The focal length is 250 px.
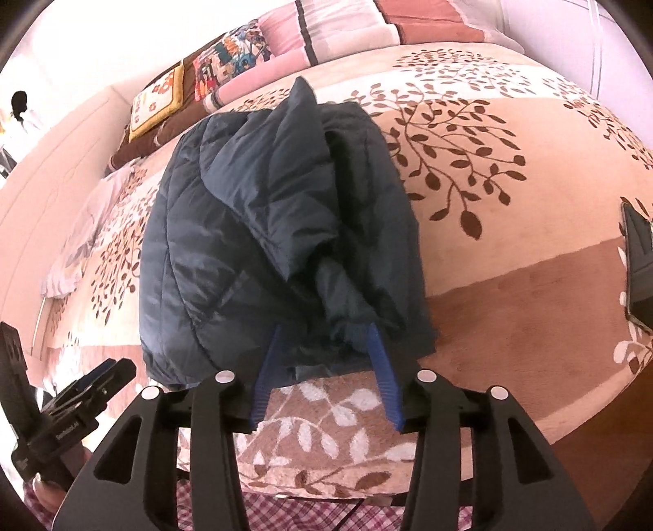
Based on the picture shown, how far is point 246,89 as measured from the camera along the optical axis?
73.0cm

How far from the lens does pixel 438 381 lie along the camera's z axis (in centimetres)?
7.0

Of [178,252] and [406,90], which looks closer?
[178,252]

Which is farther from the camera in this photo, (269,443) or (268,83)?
(268,83)

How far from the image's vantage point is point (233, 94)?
0.74m

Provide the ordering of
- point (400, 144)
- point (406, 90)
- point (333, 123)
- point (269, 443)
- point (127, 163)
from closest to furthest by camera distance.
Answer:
point (269, 443) → point (333, 123) → point (400, 144) → point (406, 90) → point (127, 163)

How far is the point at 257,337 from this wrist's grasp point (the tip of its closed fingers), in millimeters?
52

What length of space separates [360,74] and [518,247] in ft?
1.92

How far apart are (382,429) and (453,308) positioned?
11.3 centimetres

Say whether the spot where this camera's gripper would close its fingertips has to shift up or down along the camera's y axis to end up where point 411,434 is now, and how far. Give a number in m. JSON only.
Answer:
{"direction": "down", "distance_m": 0.092}

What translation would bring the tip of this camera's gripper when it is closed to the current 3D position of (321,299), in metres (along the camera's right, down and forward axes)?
(-0.003, -0.018, 0.021)

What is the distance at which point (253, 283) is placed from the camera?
0.517 ft

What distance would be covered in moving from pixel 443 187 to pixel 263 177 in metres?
0.20

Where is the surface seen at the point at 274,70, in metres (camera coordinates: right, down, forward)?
(-0.178, -0.709, 0.695)

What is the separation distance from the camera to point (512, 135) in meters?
0.25

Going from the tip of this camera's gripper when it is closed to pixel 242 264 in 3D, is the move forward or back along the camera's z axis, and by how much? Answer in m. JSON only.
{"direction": "forward", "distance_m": 0.030}

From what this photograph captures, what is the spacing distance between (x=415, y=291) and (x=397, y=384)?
0.361ft

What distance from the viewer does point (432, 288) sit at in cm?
20.2

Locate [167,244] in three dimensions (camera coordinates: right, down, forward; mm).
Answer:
(-134, -19, 187)

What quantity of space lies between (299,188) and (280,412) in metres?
0.18

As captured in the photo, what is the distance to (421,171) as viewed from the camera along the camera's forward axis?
0.27 metres

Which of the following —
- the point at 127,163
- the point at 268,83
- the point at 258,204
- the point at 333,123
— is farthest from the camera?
the point at 127,163

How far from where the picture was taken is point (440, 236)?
222mm

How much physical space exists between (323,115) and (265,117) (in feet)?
0.25

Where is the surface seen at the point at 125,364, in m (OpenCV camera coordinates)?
(-0.136, 0.066, 0.123)

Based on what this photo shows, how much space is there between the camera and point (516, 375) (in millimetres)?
142

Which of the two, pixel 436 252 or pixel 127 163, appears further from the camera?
pixel 127 163
